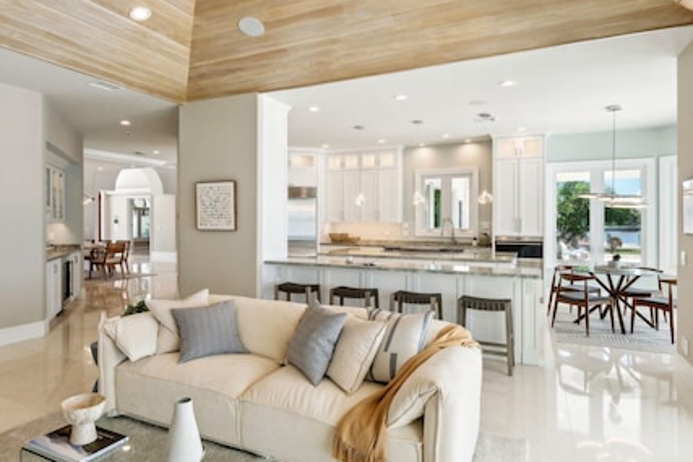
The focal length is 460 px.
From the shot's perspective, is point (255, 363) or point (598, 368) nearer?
point (255, 363)

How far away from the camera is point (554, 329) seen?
19.4 ft

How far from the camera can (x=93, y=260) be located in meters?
10.3

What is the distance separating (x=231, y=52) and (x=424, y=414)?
3902 millimetres

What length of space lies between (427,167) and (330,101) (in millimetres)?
3846

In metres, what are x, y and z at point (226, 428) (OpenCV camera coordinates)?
(-0.69, 1.12, 2.55)

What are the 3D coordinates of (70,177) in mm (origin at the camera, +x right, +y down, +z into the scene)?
(-4840, -937, 7629)

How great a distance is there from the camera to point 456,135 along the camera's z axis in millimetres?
8074

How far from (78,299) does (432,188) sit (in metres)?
6.74

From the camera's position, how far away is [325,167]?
9.56m

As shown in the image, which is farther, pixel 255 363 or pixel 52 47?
pixel 52 47

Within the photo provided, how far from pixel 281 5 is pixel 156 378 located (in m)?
3.15

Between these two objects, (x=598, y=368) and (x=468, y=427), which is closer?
(x=468, y=427)

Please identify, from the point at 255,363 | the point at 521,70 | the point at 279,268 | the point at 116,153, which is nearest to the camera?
the point at 255,363

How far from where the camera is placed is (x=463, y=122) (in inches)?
275

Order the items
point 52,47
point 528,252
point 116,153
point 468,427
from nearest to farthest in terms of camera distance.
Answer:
point 468,427 < point 52,47 < point 528,252 < point 116,153

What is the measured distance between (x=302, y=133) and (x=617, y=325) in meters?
5.29

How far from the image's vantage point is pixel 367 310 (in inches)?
121

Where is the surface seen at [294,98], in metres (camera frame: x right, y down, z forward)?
(-0.64, -1.57, 5.40)

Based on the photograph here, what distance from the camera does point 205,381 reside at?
267 cm

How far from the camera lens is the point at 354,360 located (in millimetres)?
2612

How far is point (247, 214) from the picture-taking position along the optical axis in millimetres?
5300

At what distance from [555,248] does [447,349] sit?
6640mm
